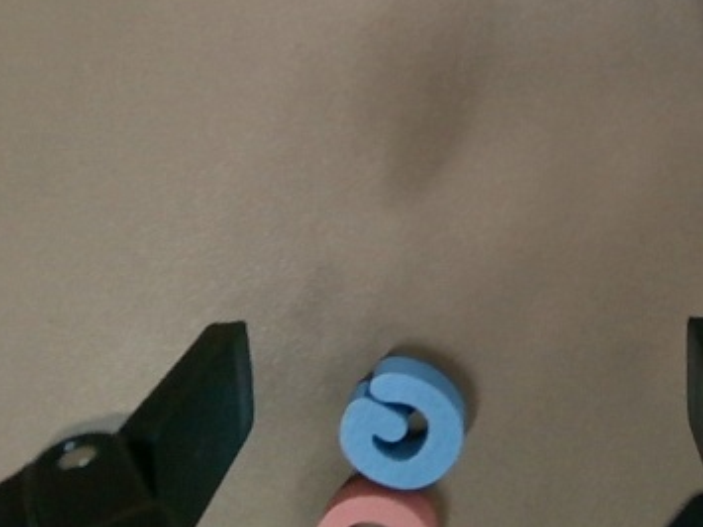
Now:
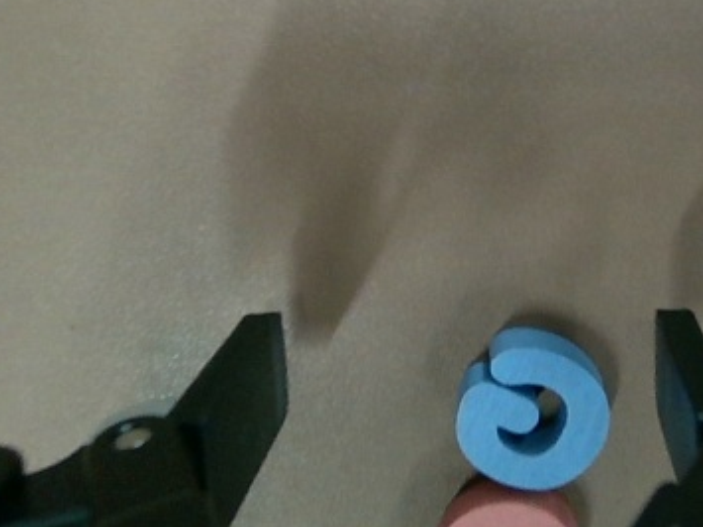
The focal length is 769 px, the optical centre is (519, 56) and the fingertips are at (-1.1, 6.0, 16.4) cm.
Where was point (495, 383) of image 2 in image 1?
[372, 399]
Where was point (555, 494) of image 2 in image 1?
[417, 493]
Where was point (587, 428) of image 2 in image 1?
[444, 443]
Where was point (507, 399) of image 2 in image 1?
[382, 413]
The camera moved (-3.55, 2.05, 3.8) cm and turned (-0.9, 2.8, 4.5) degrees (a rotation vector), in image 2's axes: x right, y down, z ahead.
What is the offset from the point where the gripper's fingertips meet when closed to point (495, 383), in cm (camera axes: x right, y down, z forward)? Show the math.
Same point in image 1: (372, 399)
Lens distortion: small
Corrected for the turn = (372, 399) rotated by (0.9, -2.8, -4.5) degrees = (361, 400)
Disparity in x = 361 − 495 = -134 px
Pixels from centre = 361 − 519 = -158 px
Depth = (focal length × move right − pixels from centre × move ahead) / disparity = (769 × (-3.55) − (-158) × 3.8) / (-134) = (-2729.95 − (-600.4)) / (-134) = -2129.55 / (-134) = 15.9 cm
Right of the camera = (x − centre x) × depth / focal length = (495 − 519) × 15.9 / 769 = -0.5 cm
Down from the camera = (y − centre y) × depth / focal length = (383 − 56) × 15.9 / 769 = 6.8 cm
Offset = (right, down, depth) − fingertips = (-0.5, 6.8, 15.9) − (-1.1, 6.0, 16.4) = (0.6, 0.8, -0.5) cm
Between the fingers? yes
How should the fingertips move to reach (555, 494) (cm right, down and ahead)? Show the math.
Same point in image 1: (417, 493)
Lens distortion: small
Corrected for the turn = (417, 493) rotated by (0.9, -2.8, -4.5) degrees = (414, 488)
Disparity in x = 414 − 555 = -141 px
Pixels from centre = 414 − 519 = -105 px
Depth = (focal length × move right − pixels from centre × move ahead) / disparity = (769 × (-3.55) − (-105) × 3.8) / (-141) = (-2729.95 − (-399)) / (-141) = -2330.95 / (-141) = 16.5 cm
Right of the camera = (x − centre x) × depth / focal length = (555 − 519) × 16.5 / 769 = 0.8 cm
Down from the camera = (y − centre y) × depth / focal length = (494 − 56) × 16.5 / 769 = 9.4 cm
Offset = (right, down, depth) − fingertips = (0.8, 9.4, 16.5) − (-1.1, 6.0, 16.4) = (1.9, 3.4, 0.1) cm
Between the fingers? no
